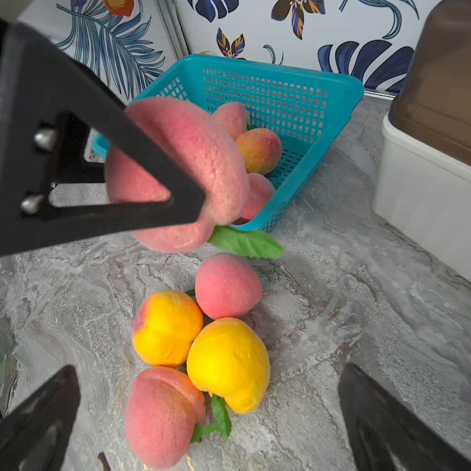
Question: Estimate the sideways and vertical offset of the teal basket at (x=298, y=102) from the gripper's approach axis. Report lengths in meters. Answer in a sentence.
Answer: Aligning the claw with the teal basket at (x=298, y=102) in the tool frame takes 0.129 meters to the right and 0.070 meters up.

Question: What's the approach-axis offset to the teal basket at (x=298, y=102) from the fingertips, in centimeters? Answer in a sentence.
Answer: The forward offset of the teal basket at (x=298, y=102) from the gripper's fingertips along the tool axis is 38.0 centimeters.

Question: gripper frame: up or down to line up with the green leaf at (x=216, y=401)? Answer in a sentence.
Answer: In the gripper's frame, pointing straight at the green leaf at (x=216, y=401) requires the gripper to move down.

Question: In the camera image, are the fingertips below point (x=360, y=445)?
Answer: No.

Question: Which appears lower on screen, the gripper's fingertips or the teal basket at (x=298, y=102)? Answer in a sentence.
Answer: In the camera image, the gripper's fingertips appear lower than the teal basket at (x=298, y=102).

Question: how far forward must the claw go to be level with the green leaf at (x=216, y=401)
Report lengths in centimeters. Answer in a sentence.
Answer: The axial distance from the jaws to the green leaf at (x=216, y=401) is 8.9 centimeters.

